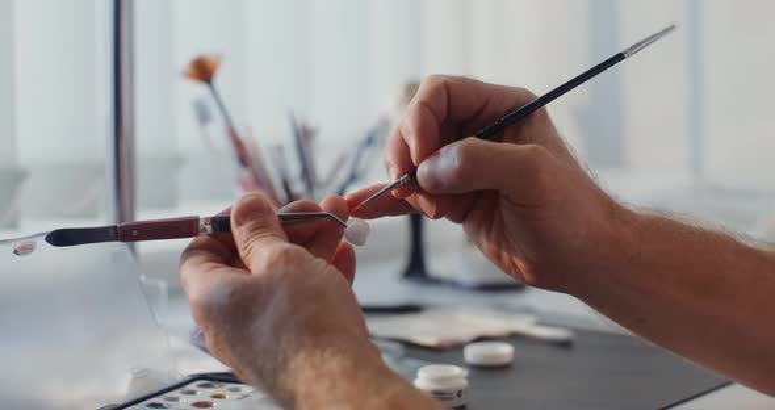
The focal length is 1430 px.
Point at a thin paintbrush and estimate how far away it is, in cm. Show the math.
Location: (537, 103)
Edge pixels: (359, 205), (674, 24)
Apparent size = √((674 − 359)² + (205 − 24)²) = 363 px
Real size ≈ 19.4 cm
Distance from the camera = focal length × real size / apparent size = 1430 × 19.4 / 363 = 76.4 cm
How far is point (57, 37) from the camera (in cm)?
95.4
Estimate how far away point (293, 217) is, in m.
0.692
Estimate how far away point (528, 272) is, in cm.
77.1
